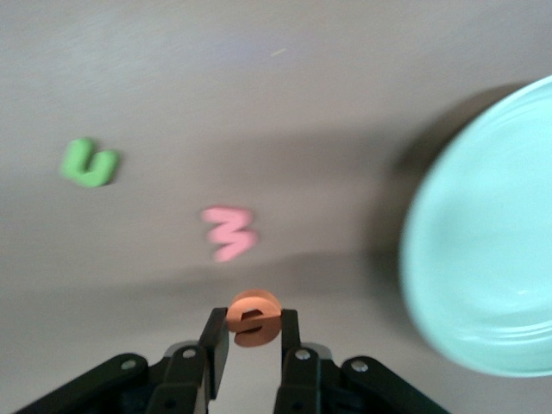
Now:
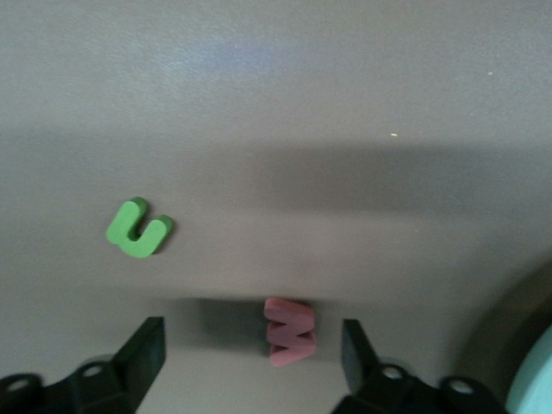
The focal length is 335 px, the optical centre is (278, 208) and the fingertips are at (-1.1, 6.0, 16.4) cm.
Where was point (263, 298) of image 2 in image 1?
[202, 208]
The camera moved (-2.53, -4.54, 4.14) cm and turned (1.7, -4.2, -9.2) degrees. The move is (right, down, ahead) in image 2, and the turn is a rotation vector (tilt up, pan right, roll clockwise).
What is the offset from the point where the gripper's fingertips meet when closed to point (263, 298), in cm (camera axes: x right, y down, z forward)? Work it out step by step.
In image 1: (202, 208)
Lens distortion: small
With the camera's turn undone = (202, 208) rotated by (-1.7, 4.2, 9.2) degrees = (228, 208)
Parallax in y = 208 − 298 = -90 px
Pixels from centre = 208 − 208 = 0 px
Depth = (focal length × move down − pixels from centre × move ahead) / parallax = (335 × (-4.54) − 0 × 4.14) / (-90) = (-1520.9 − 0) / (-90) = -1520.9 / (-90) = 16.9 cm
Right of the camera = (x − centre x) × depth / focal length = (263 − 278) × 16.9 / 335 = -0.8 cm
Down from the camera = (y − centre y) × depth / focal length = (298 − 208) × 16.9 / 335 = 4.5 cm
Offset = (right, down, depth) − fingertips = (-0.8, 4.5, 16.9) − (-1.1, 6.0, 16.4) = (0.3, -1.5, 0.5) cm
Would the fingertips close on that exact spot? maybe
